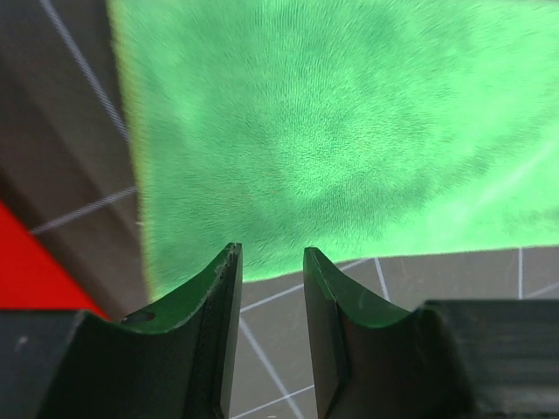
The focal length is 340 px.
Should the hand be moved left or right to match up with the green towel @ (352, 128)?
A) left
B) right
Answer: B
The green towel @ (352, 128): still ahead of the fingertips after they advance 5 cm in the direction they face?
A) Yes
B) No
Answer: A
